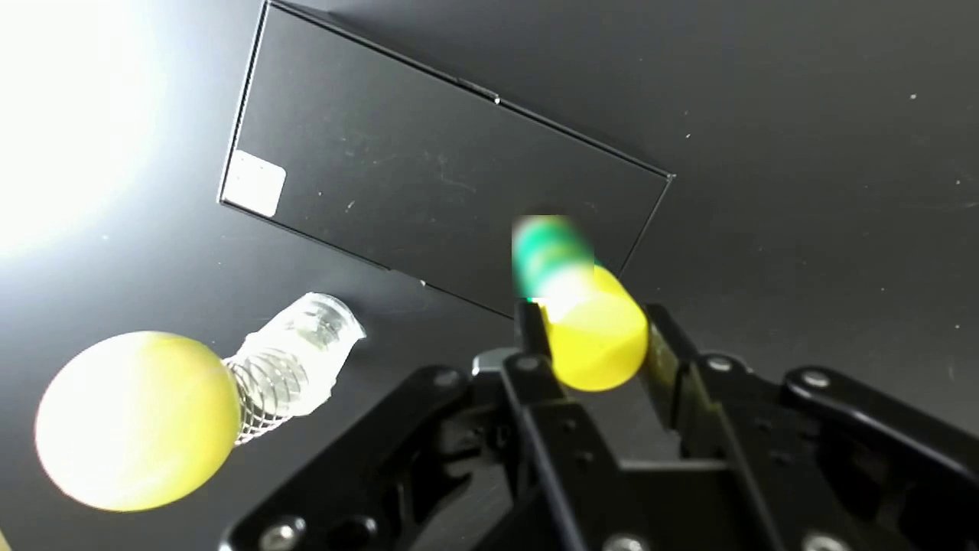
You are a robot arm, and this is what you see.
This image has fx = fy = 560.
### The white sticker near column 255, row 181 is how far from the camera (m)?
0.274 meters

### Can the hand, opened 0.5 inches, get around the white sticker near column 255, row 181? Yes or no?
No

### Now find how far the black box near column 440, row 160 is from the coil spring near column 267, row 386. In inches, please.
5.7 inches

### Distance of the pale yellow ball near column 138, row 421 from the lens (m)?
0.220 meters

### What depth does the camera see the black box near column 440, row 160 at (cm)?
26.4 centimeters

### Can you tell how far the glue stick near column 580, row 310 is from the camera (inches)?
6.3 inches

